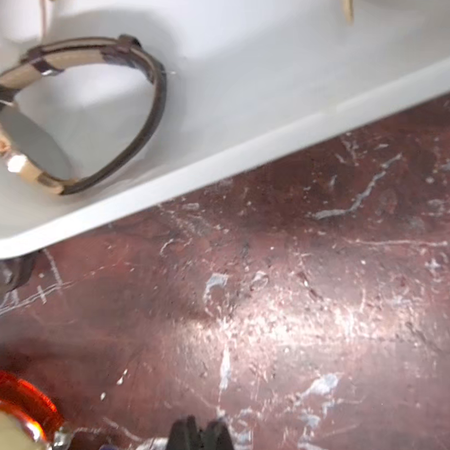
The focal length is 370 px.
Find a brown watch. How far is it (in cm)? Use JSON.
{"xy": [42, 163], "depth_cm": 15.1}
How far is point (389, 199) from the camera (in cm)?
14.2
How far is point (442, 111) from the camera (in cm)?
13.1
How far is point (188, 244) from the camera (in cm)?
16.8
